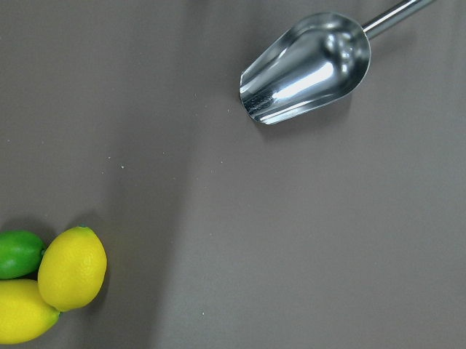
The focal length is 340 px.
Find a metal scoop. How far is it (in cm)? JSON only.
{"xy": [317, 62], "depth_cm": 37.9}
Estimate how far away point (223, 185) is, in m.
0.402
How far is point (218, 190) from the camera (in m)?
0.402
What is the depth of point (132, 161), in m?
0.402
